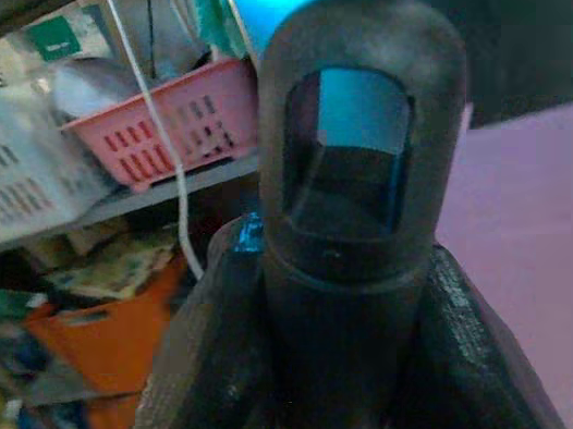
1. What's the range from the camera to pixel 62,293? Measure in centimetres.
~81.0 centimetres
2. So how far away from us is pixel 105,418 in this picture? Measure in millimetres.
~868 millimetres
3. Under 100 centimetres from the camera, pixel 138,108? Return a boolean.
true
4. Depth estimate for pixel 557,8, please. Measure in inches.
~9.1 inches
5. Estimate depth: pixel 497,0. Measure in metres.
~0.236 metres
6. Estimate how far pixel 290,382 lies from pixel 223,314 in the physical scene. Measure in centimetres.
~1.7 centimetres
